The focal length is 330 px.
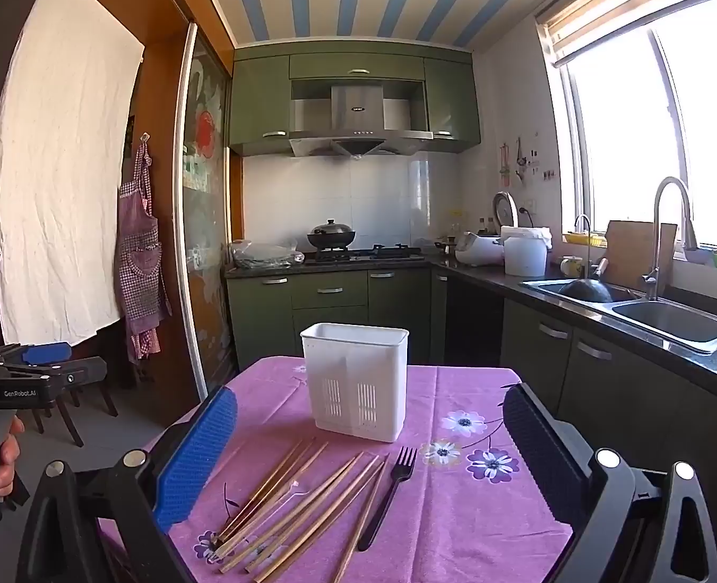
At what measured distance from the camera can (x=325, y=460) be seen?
0.40 m

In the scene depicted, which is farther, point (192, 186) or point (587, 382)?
point (192, 186)

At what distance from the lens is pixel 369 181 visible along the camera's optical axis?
242.1cm

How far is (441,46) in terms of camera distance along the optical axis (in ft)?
6.16

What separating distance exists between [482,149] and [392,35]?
106.5 centimetres

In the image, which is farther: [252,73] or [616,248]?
[252,73]

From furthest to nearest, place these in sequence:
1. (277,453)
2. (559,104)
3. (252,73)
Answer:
(252,73), (559,104), (277,453)

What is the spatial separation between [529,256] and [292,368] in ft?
3.69

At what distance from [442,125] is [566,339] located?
5.852 feet

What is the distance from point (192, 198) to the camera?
1464 mm

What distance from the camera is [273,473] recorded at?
371mm

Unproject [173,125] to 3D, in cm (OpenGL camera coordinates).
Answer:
(-83.9, 75.5, -117.2)

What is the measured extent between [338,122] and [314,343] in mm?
2007

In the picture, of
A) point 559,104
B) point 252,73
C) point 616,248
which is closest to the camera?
point 616,248

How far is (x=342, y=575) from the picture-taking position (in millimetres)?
219

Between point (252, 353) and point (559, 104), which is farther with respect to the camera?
point (252, 353)

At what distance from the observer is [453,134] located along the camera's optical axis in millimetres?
2032

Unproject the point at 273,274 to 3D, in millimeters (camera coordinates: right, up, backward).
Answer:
(-513, 102, -1931)

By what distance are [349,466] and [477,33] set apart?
251.1 cm

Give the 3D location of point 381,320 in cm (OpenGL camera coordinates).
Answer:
(14.4, -18.5, -205.5)

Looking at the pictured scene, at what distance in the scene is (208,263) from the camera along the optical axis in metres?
1.68

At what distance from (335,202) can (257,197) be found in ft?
1.97

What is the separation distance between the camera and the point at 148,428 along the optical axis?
1489 millimetres
